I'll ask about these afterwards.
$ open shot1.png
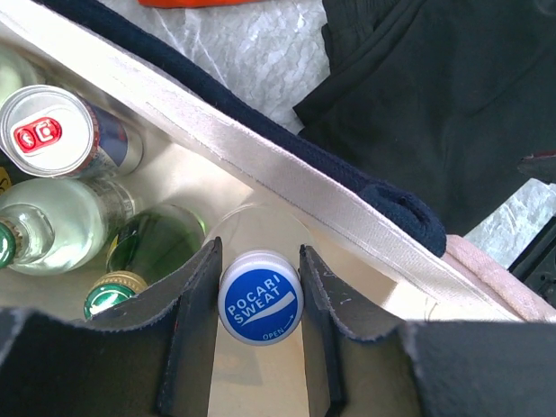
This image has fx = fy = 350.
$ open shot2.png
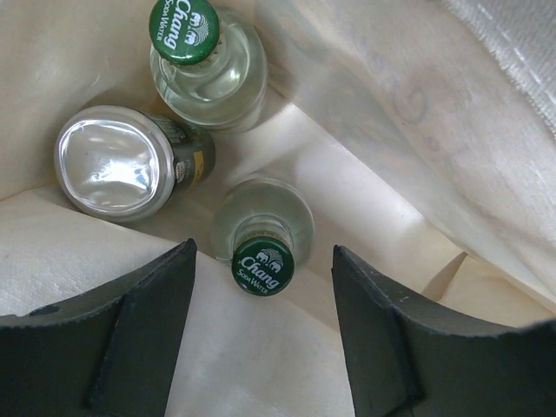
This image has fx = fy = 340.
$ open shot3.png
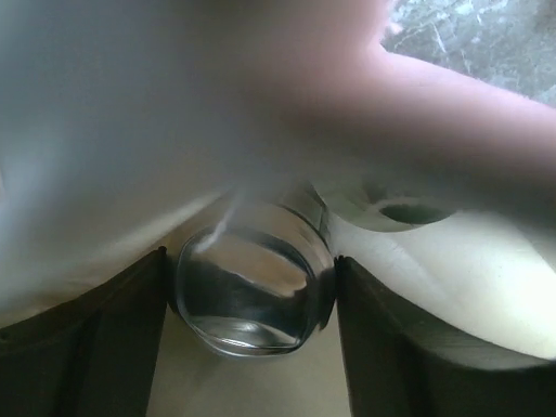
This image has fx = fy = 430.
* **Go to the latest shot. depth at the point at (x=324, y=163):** 27.4 centimeters
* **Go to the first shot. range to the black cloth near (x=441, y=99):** 34.3 centimeters
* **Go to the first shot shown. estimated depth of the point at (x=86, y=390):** 4.8 centimeters
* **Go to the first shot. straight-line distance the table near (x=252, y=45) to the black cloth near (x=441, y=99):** 19.1 centimeters
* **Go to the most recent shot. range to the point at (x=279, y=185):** 27.9 centimeters
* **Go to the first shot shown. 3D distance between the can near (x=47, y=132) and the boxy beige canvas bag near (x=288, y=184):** 16.0 centimeters
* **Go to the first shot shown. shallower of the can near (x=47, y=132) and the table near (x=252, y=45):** the can
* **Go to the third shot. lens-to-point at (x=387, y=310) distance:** 9.3 centimeters
